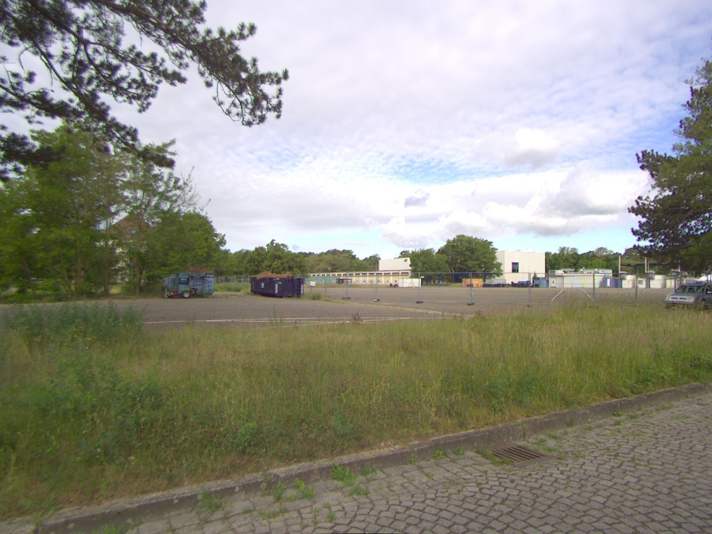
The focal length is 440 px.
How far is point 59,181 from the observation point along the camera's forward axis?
85.5ft

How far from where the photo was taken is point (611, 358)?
6716 millimetres

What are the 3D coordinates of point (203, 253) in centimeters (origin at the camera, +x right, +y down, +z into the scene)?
(-2595, -221, 7536)

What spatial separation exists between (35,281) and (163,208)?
305 inches

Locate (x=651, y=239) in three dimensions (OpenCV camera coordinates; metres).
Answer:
(19.19, -1.70, 28.02)

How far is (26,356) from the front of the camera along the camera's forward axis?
20.6 feet

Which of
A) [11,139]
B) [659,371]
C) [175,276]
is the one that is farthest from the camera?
[175,276]

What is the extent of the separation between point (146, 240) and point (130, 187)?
3288mm

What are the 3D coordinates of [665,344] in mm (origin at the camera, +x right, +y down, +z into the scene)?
(5486, 1318, 7638)

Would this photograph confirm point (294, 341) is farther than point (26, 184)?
No

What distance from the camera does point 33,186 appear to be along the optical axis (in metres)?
25.0

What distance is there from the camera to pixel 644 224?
2875cm

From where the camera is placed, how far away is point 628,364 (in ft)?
22.1

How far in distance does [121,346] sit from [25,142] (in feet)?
27.7

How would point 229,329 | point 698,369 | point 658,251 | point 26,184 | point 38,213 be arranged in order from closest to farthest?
point 698,369
point 229,329
point 26,184
point 38,213
point 658,251

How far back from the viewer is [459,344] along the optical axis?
7.56m

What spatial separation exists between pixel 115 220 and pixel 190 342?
82.9 ft

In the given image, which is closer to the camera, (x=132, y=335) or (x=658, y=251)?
(x=132, y=335)

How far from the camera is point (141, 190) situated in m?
27.3

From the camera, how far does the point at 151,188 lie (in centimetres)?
2785

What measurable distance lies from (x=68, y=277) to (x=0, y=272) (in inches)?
124

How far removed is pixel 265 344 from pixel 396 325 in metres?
2.89

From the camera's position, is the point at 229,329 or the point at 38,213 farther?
the point at 38,213
